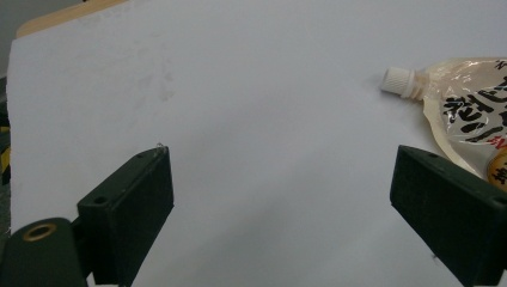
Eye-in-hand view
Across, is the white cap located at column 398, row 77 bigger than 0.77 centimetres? Yes.
